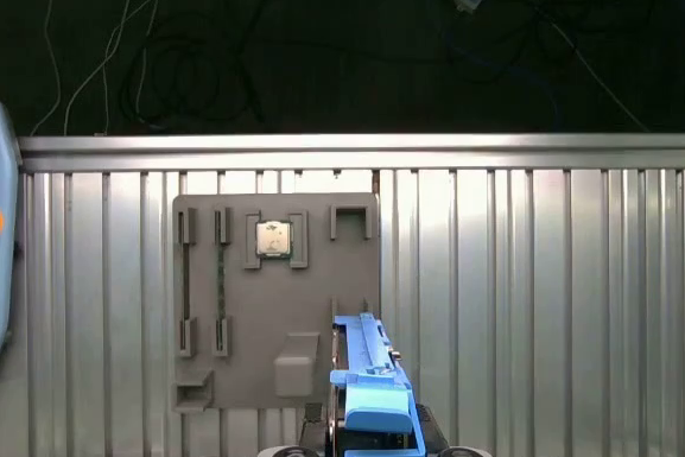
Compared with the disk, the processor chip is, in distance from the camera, farther.
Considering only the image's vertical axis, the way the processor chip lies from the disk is up.
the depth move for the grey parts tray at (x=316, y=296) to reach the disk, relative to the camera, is closer
